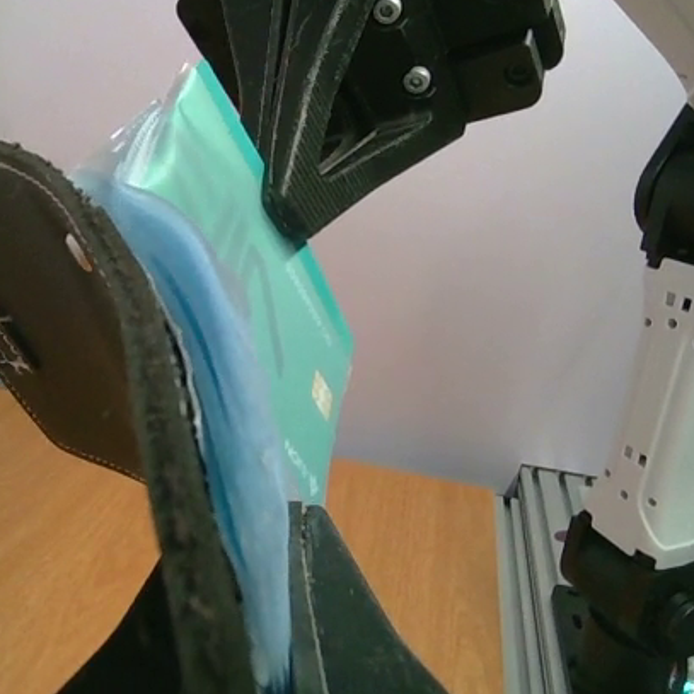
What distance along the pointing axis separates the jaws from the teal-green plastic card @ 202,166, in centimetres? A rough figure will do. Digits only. 5
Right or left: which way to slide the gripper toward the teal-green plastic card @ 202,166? left
